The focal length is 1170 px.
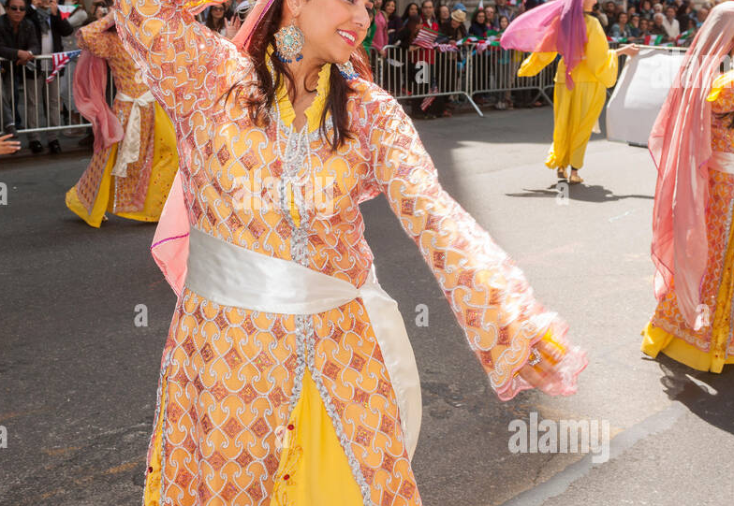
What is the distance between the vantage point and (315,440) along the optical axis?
2.57 metres

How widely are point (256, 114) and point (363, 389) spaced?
658mm

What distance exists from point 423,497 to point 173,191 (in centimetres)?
176

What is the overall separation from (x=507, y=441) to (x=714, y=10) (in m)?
2.47

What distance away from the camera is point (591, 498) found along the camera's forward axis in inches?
169

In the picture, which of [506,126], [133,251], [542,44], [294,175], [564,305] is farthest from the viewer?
[506,126]

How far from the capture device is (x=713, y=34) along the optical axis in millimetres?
5718

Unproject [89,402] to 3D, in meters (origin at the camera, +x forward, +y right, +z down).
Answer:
(5.11, -1.22, 0.66)

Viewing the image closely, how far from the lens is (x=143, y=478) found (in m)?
4.33

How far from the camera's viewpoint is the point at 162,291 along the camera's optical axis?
718cm

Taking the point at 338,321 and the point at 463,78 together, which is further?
the point at 463,78

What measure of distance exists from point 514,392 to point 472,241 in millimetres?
311

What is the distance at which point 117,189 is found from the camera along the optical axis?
30.1 feet

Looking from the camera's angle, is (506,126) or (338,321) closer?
(338,321)

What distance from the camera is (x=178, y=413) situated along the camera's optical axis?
8.91 ft

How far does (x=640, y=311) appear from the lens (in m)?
6.86

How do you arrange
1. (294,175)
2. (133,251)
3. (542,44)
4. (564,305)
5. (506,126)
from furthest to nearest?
1. (506,126)
2. (542,44)
3. (133,251)
4. (564,305)
5. (294,175)

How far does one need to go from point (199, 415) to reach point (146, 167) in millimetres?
6730

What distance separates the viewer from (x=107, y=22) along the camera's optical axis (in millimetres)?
8821

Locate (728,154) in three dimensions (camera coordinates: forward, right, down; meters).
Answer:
(5.80, 1.74, -0.48)

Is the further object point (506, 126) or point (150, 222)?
point (506, 126)

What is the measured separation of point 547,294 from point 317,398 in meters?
4.77

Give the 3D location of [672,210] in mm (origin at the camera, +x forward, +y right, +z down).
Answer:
(5643, 1434, -199)
